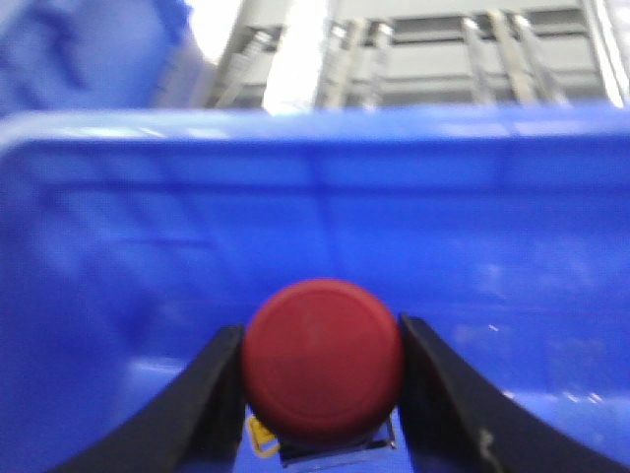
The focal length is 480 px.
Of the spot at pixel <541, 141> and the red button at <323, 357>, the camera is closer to the red button at <323, 357>.
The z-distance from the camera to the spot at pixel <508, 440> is 0.067 metres.
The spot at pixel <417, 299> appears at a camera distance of 0.275 metres.
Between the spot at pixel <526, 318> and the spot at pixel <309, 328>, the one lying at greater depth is the spot at pixel <526, 318>.
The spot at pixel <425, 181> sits 0.194 metres from the camera.
